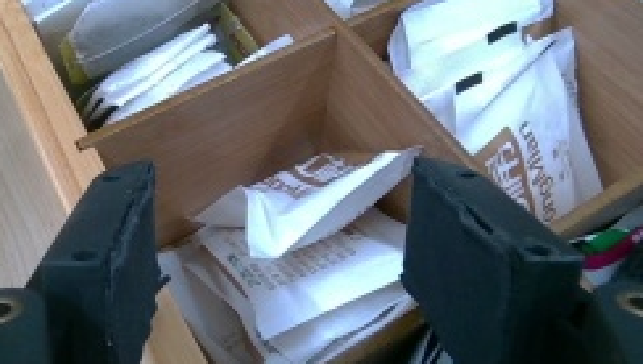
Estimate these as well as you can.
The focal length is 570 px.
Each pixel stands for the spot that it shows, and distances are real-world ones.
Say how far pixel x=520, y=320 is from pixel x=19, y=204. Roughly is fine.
approximately 0.18 m
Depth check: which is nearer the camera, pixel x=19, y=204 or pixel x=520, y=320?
pixel x=520, y=320
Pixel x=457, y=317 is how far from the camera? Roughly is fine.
approximately 0.08 m
